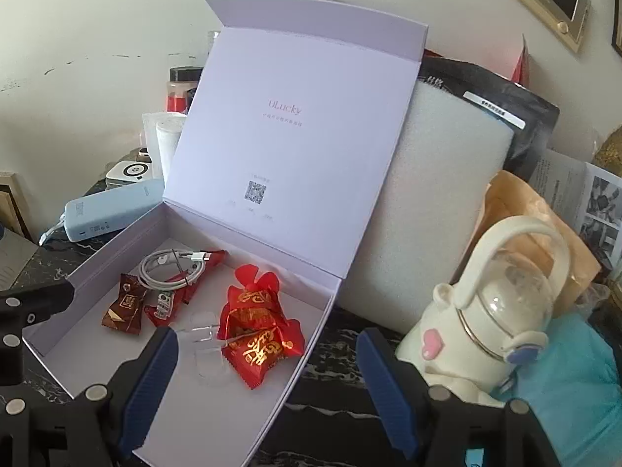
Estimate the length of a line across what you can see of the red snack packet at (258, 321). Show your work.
Actual size ≈ 5.9 cm
Endpoints: (222, 339), (282, 310)
Size in pixels = sqrt((282 - 222)^2 + (339 - 310)^2) = 67 px
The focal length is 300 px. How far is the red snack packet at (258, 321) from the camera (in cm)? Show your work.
Distance = focal length * actual size / size in pixels = 300 * 5.9 / 67 = 26.4 cm
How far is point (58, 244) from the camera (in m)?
0.350
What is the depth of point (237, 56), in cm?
28.7
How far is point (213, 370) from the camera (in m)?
0.259
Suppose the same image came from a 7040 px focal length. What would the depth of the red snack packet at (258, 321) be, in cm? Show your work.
Distance = focal length * actual size / size in pixels = 7040 * 5.9 / 67 = 619.9 cm
